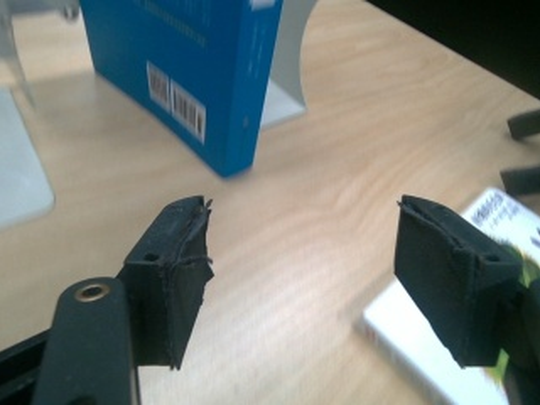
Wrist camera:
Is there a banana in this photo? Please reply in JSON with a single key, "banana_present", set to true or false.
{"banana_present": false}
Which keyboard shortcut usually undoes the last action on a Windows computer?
Ctrl+Z
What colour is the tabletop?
The tabletop is a light wood colour.
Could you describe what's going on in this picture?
Two black gripper fingers reach in over a light wood-grain surface. An upright blue item with barcodes stands towards the back, and a mostly white, flat item lies at the lower right, partly hidden by one finger.
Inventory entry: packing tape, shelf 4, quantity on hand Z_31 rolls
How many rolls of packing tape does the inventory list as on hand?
The inventory lists Z_31 rolls of packing tape on hand.
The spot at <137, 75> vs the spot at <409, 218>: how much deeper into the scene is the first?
Around 7.3 inches
